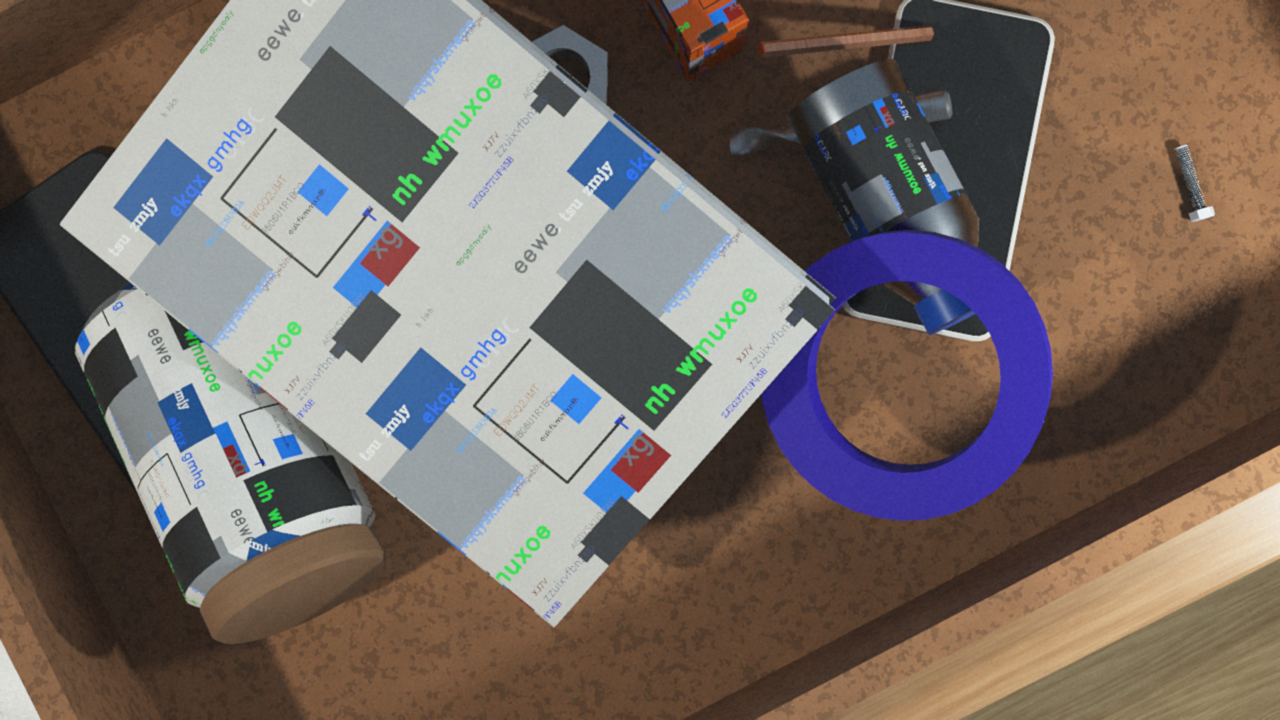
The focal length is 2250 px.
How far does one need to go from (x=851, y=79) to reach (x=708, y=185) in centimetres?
9.8

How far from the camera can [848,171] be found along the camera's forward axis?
2.994 ft

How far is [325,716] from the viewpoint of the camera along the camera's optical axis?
974 millimetres

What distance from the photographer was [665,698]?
38.35 inches

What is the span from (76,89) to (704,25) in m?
0.283

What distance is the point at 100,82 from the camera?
3.237 ft

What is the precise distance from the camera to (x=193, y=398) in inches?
34.66

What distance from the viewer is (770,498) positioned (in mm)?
978

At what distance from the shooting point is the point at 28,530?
92.2cm

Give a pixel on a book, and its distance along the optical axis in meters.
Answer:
[451,272], 0.861 meters

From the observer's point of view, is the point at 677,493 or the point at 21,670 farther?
the point at 677,493

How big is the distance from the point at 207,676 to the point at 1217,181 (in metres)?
0.489

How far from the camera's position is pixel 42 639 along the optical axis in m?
0.866

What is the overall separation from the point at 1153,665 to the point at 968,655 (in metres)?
0.722

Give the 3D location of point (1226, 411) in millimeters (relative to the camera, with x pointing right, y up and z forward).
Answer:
(255, -22, 978)

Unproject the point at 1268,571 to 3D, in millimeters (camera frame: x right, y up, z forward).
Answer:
(462, -156, 1657)

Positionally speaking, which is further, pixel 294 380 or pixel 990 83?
pixel 990 83
